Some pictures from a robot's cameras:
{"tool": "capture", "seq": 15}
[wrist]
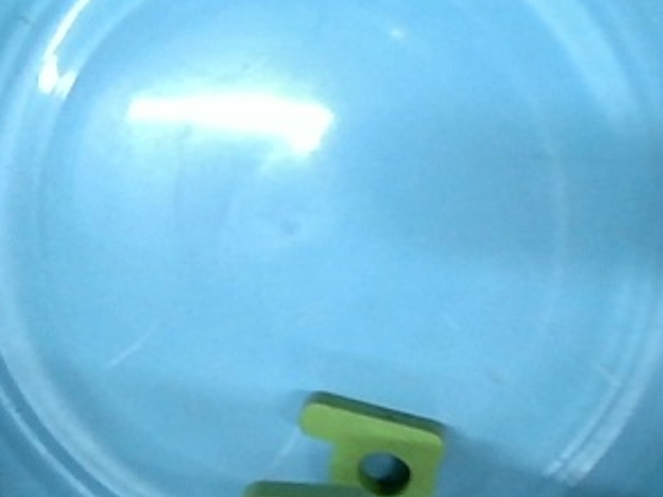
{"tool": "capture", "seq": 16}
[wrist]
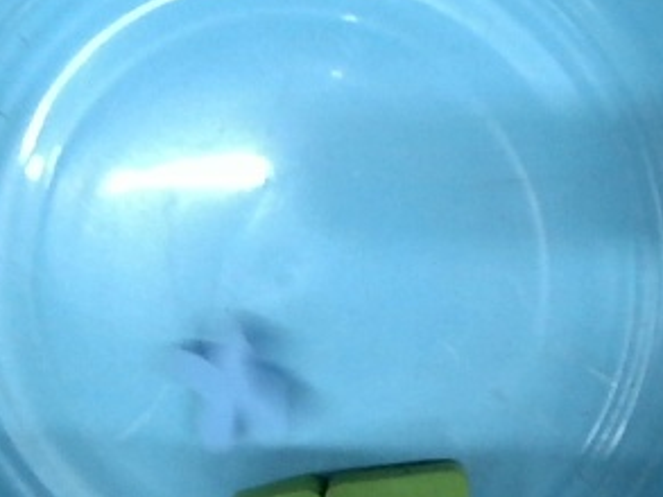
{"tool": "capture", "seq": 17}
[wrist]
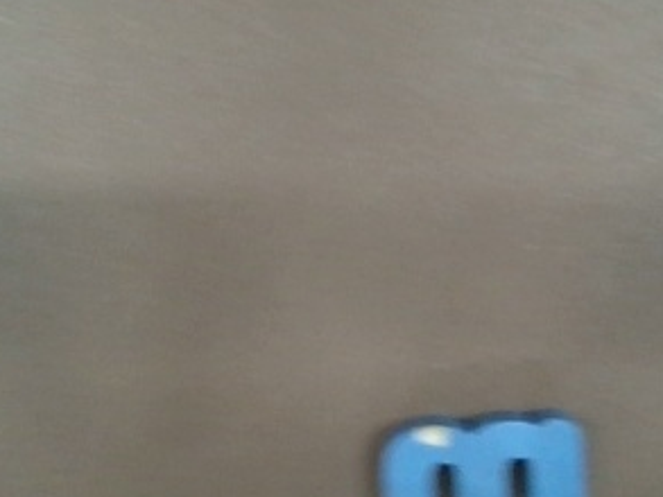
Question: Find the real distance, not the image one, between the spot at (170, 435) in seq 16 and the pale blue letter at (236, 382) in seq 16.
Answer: Roughly 20 mm

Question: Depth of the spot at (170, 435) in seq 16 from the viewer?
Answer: Roughly 203 mm

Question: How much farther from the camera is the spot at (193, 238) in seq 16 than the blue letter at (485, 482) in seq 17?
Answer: 41 mm

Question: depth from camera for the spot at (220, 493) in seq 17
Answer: Roughly 168 mm

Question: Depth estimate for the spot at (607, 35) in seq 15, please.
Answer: Roughly 170 mm

